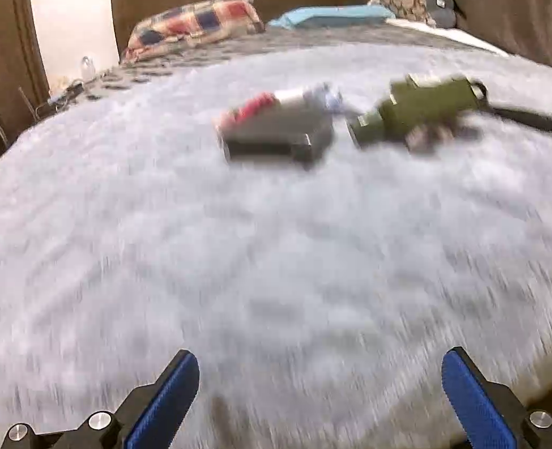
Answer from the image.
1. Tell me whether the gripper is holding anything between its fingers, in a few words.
No, it's empty.
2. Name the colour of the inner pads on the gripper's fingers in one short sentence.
The pads are blue.
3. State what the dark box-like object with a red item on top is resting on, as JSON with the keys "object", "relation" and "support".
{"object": "dark box-like object", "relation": "on", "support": "grey fuzzy blanket"}
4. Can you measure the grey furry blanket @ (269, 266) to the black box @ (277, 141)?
Straight line: 11.3 cm.
